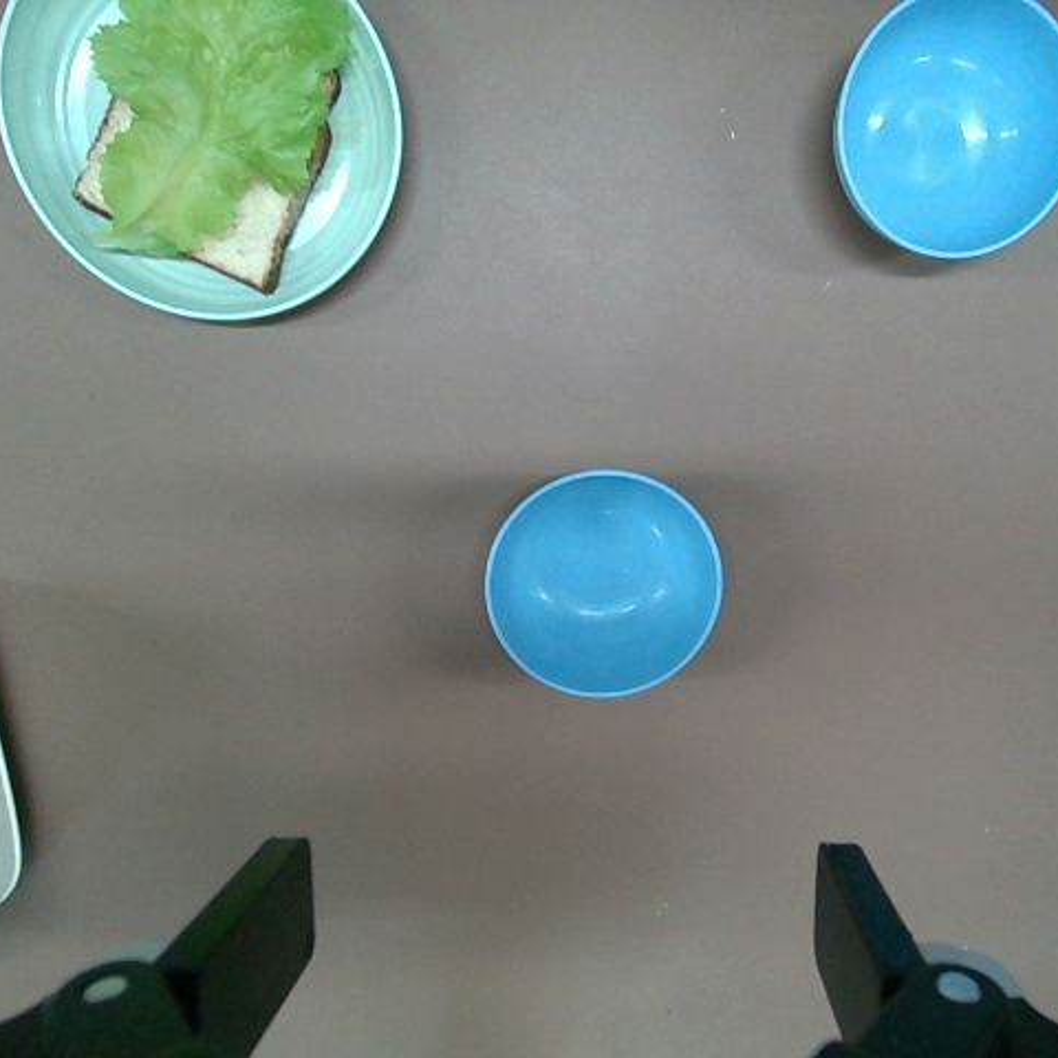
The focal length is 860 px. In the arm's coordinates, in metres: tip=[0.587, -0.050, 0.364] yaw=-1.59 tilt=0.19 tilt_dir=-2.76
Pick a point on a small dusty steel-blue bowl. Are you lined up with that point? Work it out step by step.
Small dusty steel-blue bowl: pixel (602, 585)
Going straight down, the gripper lands at: (557, 494)
Gap right in the image ≈ 0.025 m
Gap up in the image ≈ -0.064 m
Image right, in the arm's axes = (cos(yaw), sin(yaw)) = (cos(-1.59), sin(-1.59)) = (-0.019, -1.000)
Image up, in the arm's axes = (-sin(yaw), cos(yaw)) = (1.000, -0.019)
Move = gap right × image right + gap up × image up = 0.025 × (-0.019, -1.000) + (-0.064) × (1.000, -0.019) = (-0.064, -0.024) m
New position = tip + move = (0.587, -0.050) + (-0.064, -0.024) = (0.523, -0.074) m
Distance to move = √((-0.064)² + (-0.024)²) = 0.068 m
Lined up (within 0.02 m)? 0.068 ≥ 0.02, so no
